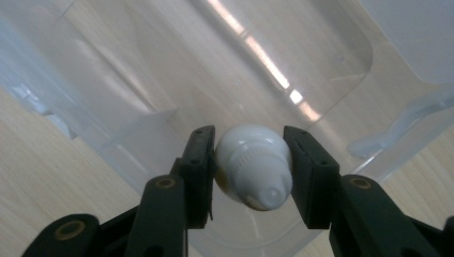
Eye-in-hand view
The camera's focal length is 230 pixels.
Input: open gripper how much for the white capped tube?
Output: 2.7 centimeters.
